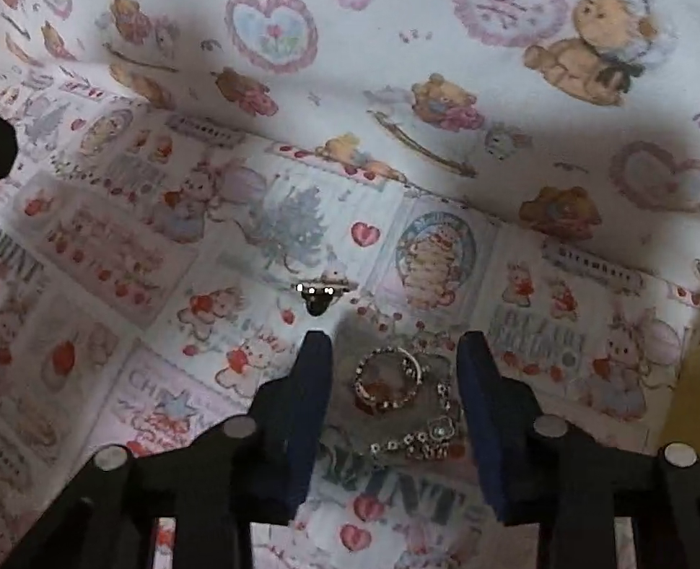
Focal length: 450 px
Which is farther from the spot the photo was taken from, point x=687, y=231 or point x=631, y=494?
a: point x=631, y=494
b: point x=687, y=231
b
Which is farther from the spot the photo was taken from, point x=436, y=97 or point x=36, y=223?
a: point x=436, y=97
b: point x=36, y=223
b
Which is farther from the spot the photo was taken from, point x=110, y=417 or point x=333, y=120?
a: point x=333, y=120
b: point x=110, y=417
a
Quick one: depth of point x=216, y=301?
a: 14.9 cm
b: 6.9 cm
a
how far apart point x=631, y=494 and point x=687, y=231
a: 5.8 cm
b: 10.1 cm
b
